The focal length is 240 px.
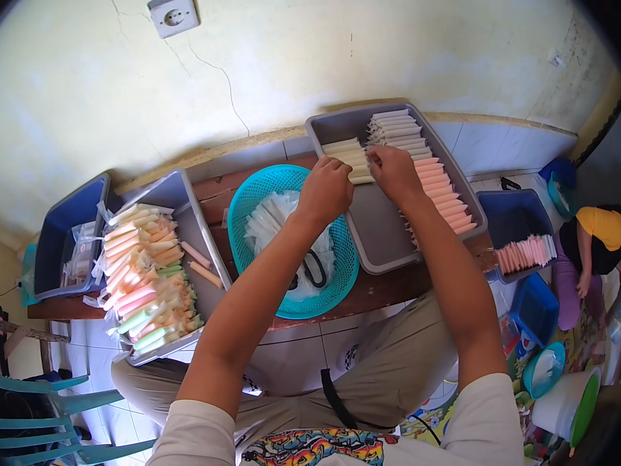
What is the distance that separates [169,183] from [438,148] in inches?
26.73

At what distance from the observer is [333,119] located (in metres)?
0.530

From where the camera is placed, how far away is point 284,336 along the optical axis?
766 millimetres

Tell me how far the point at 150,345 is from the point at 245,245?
290 millimetres

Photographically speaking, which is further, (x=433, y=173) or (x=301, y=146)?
(x=301, y=146)

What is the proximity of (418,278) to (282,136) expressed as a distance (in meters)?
0.495

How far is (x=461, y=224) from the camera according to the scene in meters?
0.441

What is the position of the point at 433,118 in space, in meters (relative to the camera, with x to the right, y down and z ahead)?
(0.400, -0.368, 0.629)

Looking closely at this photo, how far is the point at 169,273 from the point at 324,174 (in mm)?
403

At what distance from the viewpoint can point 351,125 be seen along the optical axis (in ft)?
1.861

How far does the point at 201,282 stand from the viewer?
0.501 metres

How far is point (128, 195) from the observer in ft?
1.862

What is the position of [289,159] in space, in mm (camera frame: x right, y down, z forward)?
(-58, -212, 664)

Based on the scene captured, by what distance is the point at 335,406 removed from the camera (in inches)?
15.36

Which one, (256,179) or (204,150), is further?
(204,150)

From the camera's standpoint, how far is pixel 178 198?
0.563 m

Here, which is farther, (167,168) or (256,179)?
(167,168)

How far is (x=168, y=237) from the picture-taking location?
499 mm

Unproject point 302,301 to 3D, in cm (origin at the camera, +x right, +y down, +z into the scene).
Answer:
(-1.6, 13.3, 45.2)

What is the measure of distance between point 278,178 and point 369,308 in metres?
0.346

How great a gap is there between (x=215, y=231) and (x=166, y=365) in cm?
36.9
